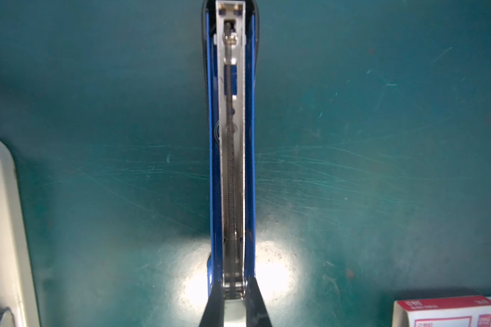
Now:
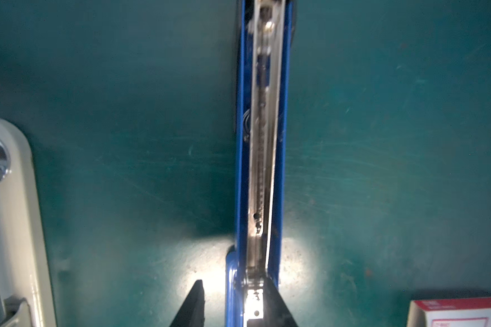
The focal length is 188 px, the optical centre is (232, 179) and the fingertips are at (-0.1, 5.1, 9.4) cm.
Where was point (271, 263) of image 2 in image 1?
[248, 267]
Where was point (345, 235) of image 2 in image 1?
[325, 237]
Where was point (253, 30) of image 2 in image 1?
[216, 42]
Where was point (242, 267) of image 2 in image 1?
[219, 272]
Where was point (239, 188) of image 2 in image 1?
[211, 194]
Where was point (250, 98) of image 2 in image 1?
[217, 106]
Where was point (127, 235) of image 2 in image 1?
[109, 242]
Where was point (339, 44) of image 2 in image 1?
[308, 51]
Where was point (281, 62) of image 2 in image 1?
[245, 72]
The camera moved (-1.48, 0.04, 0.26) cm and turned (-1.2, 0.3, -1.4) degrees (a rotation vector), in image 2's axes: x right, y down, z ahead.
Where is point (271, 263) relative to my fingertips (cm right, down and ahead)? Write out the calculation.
Match in image 1: (248, 267)
Lens distortion: small
Corrected for the turn = (248, 267) rotated by (1.2, -0.3, 1.4) degrees = (245, 263)
Shift in x = 245 − 271 = -26 px
Pixels from centre = 245 − 232 = 13 px
Depth = (focal length × move right − pixels from centre × move ahead) / shift = (188 × (-1.48) − 13 × 0.26) / (-26) = (-278.24 − 3.38) / (-26) = -281.62 / (-26) = 10.8 cm
Right of the camera ≈ 2.3 cm
Down from the camera ≈ 4.4 cm
Offset = (right, down, depth) − fingertips = (2.3, 4.4, 10.8) − (-0.1, 5.1, 9.4) = (2.4, -0.7, 1.4) cm
Would closing now pinch that exact spot? no
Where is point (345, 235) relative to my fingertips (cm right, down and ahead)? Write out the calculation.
Match in image 1: (325, 237)
Lens distortion: small
Corrected for the turn = (325, 237) rotated by (1.2, -0.3, 1.4) degrees = (322, 235)
Shift in x = 322 − 345 = -23 px
Pixels from centre = 322 − 232 = 90 px
Depth = (focal length × move right − pixels from centre × move ahead) / shift = (188 × (-1.48) − 90 × 0.26) / (-23) = (-278.24 − 23.4) / (-23) = -301.64 / (-23) = 13.1 cm
Right of the camera ≈ 7.9 cm
Down from the camera ≈ 3.6 cm
Offset = (right, down, depth) − fingertips = (7.9, 3.6, 13.1) − (-0.1, 5.1, 9.4) = (8.0, -1.5, 3.7) cm
Would closing now pinch that exact spot? no
